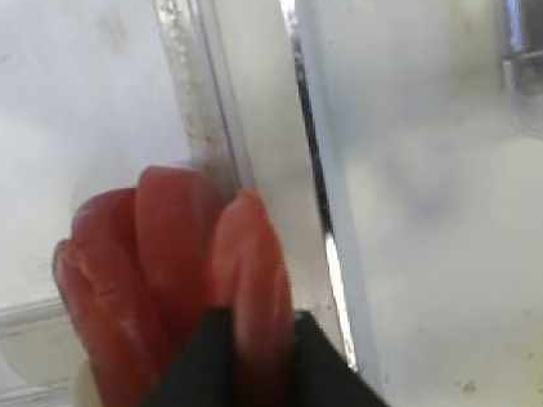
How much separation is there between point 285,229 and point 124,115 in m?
0.060

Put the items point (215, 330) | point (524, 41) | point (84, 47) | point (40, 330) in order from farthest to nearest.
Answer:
1. point (40, 330)
2. point (84, 47)
3. point (524, 41)
4. point (215, 330)

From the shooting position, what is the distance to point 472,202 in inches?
7.68

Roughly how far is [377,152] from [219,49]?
0.056 metres

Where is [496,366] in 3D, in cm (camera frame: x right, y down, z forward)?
(7.3, 5.3, 20.8)

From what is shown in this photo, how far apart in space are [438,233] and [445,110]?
0.038 metres

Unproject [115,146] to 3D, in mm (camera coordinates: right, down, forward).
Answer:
(-48, -18, 192)

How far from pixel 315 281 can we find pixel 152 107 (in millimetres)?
74

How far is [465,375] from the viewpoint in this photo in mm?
209

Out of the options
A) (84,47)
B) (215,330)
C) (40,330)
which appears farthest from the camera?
(40,330)

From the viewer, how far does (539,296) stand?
202 mm

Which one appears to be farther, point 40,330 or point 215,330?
point 40,330

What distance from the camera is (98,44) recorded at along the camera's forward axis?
0.185 meters

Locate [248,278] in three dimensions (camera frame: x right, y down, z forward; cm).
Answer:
(-0.4, 1.3, 10.5)

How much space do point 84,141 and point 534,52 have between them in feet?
0.414

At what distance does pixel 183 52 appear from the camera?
18.5 centimetres

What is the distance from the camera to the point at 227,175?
0.193 metres

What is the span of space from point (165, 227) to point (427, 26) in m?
0.095

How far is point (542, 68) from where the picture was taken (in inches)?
5.56

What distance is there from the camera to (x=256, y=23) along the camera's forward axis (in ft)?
0.598

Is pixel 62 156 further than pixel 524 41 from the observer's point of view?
Yes

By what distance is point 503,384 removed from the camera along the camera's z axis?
20.9 cm

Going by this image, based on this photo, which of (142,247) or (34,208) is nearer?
(142,247)
